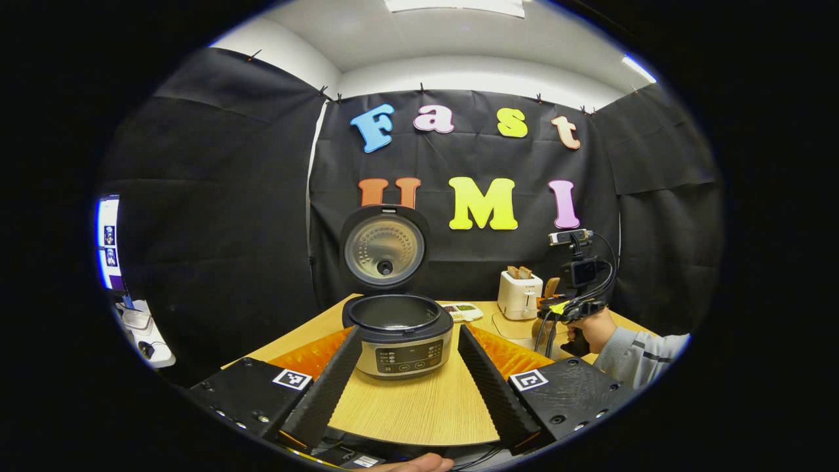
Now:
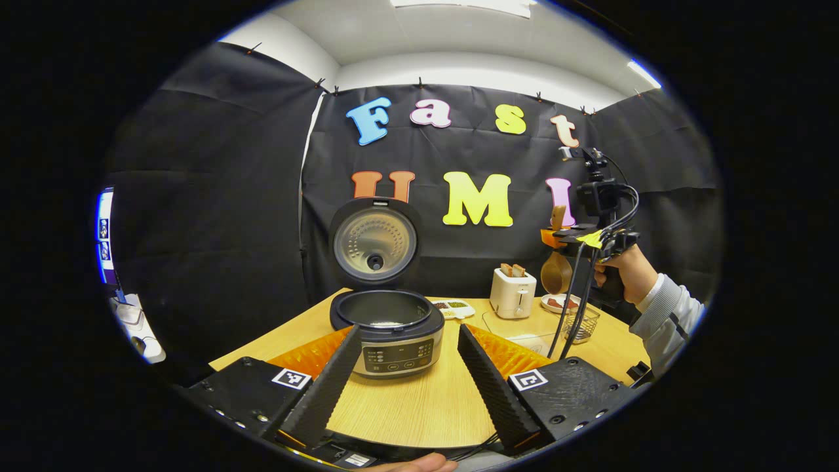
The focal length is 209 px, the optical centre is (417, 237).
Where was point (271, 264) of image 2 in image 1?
[279, 271]
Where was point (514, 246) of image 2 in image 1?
[519, 248]
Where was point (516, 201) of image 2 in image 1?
[521, 204]
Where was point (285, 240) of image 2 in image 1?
[293, 247]
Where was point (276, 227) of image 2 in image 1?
[284, 235]
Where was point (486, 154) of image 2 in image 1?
[489, 158]
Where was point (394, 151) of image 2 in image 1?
[399, 157]
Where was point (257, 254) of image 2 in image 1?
[266, 261]
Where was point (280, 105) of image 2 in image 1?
[283, 117]
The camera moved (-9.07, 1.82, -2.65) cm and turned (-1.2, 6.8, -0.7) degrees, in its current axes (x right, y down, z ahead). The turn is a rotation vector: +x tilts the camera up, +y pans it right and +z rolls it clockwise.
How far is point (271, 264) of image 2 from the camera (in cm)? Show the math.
In image 1: (279, 271)
Lens distortion: too large to triangulate
Depth ≈ 78.7 cm
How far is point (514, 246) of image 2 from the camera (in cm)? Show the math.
In image 1: (519, 248)
Lens distortion: too large to triangulate
Depth ≈ 97.2 cm
